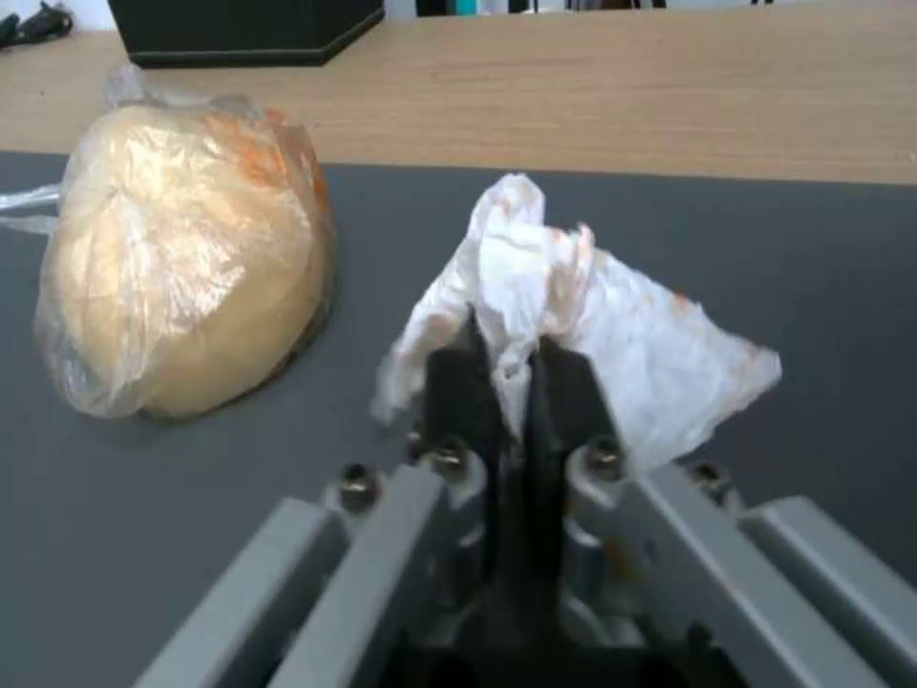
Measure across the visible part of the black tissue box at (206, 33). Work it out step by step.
True size ~ 20.7 cm
Opposite edges: (120, 33), (362, 33)
Size in pixels = 362 - 120 = 242 px
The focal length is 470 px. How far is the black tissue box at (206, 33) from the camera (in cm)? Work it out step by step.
Depth = focal length * true size / size in pixels = 470 * 20.7 / 242 = 40.2 cm
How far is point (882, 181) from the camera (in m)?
0.182
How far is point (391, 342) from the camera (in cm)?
14.9
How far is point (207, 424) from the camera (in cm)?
13.2
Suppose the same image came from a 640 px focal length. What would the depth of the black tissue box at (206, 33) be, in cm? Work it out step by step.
Depth = focal length * true size / size in pixels = 640 * 20.7 / 242 = 54.7 cm
